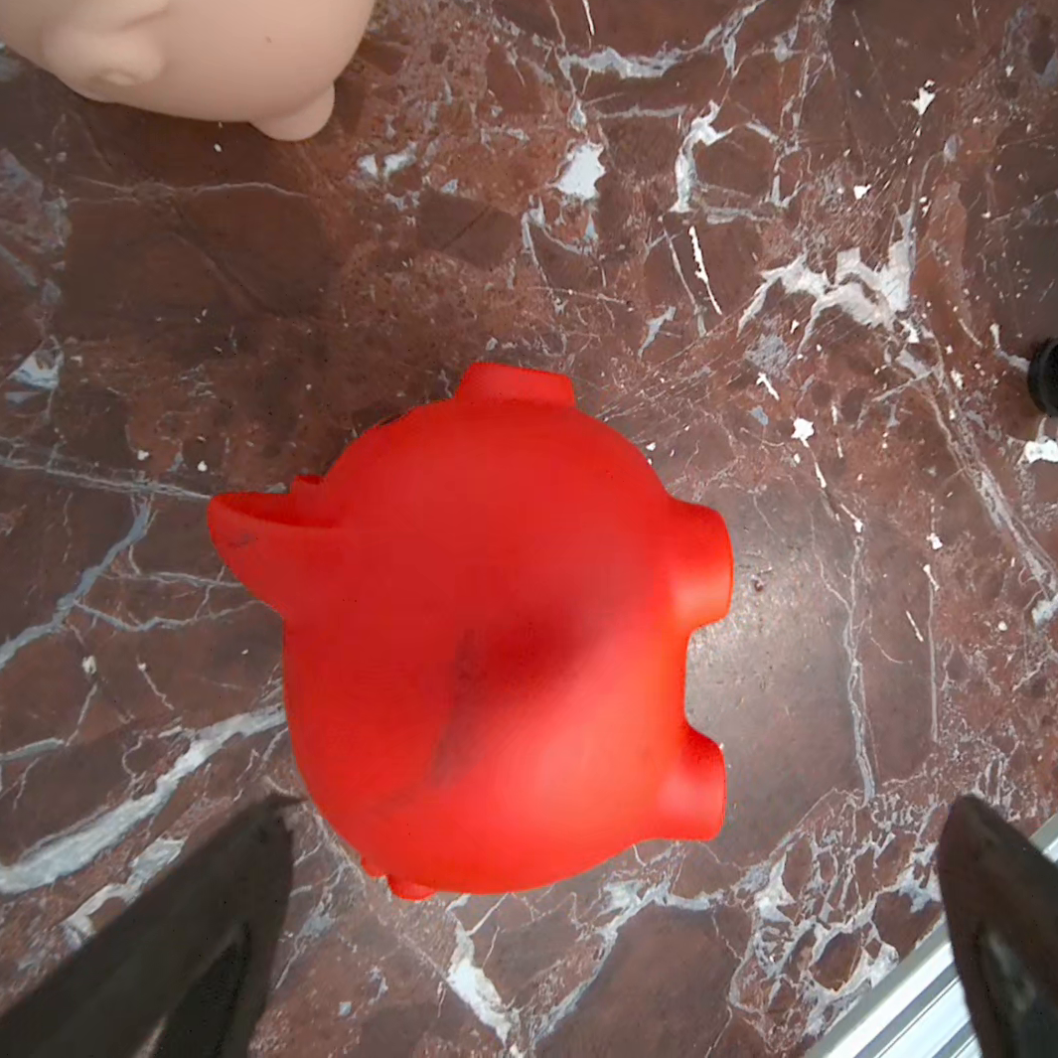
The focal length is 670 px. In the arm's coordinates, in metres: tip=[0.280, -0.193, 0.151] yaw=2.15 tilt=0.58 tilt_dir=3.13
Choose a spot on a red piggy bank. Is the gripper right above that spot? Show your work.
Red piggy bank: at (497, 629)
Where the gripper would land: (546, 739)
Gap right in the picture ~ -0.009 m
Gap up in the picture ~ 0.019 m
Picture right, in the arm's axes = (cos(yaw), sin(yaw)) = (cos(2.15), sin(2.15)) = (-0.547, 0.837)
Picture up, in the arm's axes = (-sin(yaw), cos(yaw)) = (-0.837, -0.547)
Move = gap right * picture right + gap up * picture up = -0.009 * (-0.547, 0.837) + 0.019 * (-0.837, -0.547) = (-0.011, -0.018) m
Goal = tip + move = (0.280, -0.193) + (-0.011, -0.018) = (0.269, -0.211) m
Distance to move = sqrt((-0.011)**2 + (-0.018)**2) = 0.021 m
Lined up (within 0.02 m)? 0.021 >= 0.02, so no
